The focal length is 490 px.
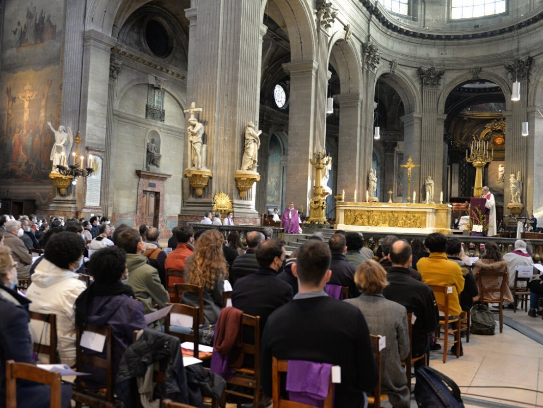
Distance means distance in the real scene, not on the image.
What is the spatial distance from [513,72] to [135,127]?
67.8 ft

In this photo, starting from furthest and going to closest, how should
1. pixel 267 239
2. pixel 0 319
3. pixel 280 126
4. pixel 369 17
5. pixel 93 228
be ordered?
pixel 280 126, pixel 369 17, pixel 93 228, pixel 267 239, pixel 0 319

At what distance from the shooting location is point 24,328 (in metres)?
2.44

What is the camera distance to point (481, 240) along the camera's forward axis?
11007 mm

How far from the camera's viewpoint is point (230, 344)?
3361 millimetres

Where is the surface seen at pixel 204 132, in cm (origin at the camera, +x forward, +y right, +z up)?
(1512, -206, 221)

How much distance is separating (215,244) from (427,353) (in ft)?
7.13

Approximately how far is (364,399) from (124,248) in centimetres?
304

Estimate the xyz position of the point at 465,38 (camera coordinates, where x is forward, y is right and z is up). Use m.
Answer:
(28.64, 11.49, 9.80)

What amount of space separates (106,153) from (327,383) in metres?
19.3

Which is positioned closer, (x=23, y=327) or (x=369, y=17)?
(x=23, y=327)

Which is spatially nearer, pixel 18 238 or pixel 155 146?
pixel 18 238

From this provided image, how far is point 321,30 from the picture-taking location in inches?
813

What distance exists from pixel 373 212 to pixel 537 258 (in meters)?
6.09

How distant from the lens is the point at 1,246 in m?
2.84

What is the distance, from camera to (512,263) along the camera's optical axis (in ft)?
28.5

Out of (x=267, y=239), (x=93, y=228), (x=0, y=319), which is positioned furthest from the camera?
(x=93, y=228)

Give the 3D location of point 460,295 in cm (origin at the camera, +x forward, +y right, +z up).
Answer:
(585, 229, -111)

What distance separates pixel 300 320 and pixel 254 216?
1337 cm

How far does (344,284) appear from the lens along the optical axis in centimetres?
489

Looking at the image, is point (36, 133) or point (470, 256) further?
point (36, 133)

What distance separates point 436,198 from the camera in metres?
28.7

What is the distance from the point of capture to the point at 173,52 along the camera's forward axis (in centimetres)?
2378
